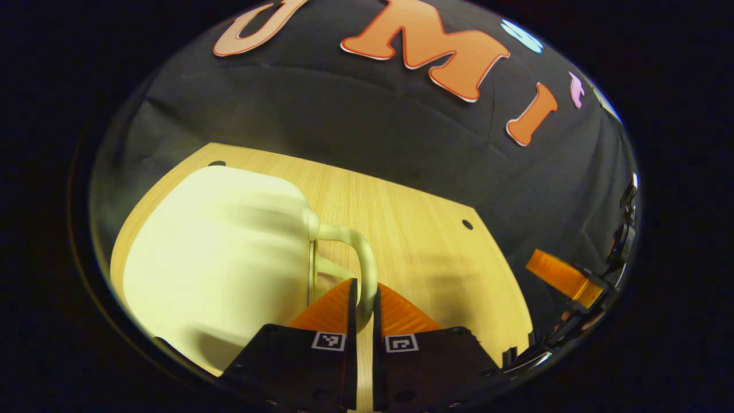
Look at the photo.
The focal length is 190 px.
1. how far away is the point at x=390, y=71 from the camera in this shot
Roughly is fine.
about 0.34 m
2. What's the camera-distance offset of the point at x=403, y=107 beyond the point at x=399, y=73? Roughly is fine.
about 0.08 m
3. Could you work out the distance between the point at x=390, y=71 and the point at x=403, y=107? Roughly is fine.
about 0.12 m
